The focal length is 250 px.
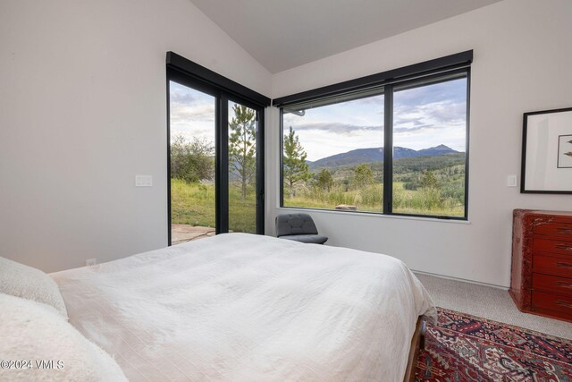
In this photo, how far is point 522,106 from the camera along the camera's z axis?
2.62 m

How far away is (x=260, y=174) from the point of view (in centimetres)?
441

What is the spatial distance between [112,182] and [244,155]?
1.99 metres

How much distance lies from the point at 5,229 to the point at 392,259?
9.25 feet

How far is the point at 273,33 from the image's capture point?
350cm

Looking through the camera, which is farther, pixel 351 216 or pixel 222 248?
pixel 351 216

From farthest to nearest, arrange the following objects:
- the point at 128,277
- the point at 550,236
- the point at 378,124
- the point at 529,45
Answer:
the point at 378,124, the point at 529,45, the point at 550,236, the point at 128,277

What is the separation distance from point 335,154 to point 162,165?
2528 mm

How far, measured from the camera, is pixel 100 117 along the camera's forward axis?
2328 mm

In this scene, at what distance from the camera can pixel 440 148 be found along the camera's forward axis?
3.19 meters

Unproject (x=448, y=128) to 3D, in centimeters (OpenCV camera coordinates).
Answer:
(206, -79, 315)

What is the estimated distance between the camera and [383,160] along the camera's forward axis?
3539 millimetres

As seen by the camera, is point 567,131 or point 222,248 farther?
point 567,131

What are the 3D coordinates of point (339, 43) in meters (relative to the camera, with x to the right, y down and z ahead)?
(0.76, -2.10, 3.54)

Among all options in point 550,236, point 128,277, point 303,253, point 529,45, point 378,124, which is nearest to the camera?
point 128,277

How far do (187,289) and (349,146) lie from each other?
3.30m

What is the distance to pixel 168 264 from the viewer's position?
1.54 metres

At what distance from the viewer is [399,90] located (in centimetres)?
344

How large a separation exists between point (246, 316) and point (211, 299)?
0.75ft

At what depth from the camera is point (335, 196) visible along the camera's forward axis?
13.1ft

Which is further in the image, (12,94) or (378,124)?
(378,124)

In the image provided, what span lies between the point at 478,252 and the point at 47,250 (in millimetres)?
4254

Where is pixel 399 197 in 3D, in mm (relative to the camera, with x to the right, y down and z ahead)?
(1571, 86, 3428)
